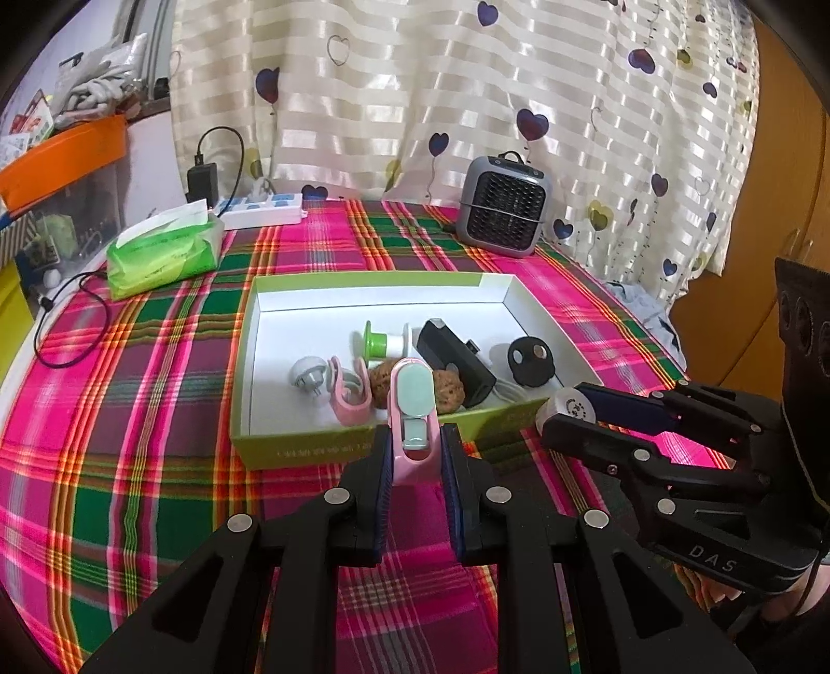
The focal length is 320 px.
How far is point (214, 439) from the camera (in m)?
0.163
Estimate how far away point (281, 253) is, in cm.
33.4
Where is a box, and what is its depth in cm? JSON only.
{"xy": [295, 314], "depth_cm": 25.6}
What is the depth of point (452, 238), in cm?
44.8
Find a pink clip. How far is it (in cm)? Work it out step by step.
Location: (347, 384)
Endpoints: (330, 391), (370, 391)
Apparent size = 370 - 330 = 40 px
Physical size ~ 2.5 cm
Distance from the camera = focal length * physical size / apparent size = 320 * 2.5 / 40 = 20.0 cm
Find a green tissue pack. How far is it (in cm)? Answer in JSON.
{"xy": [177, 244], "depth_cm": 25.3}
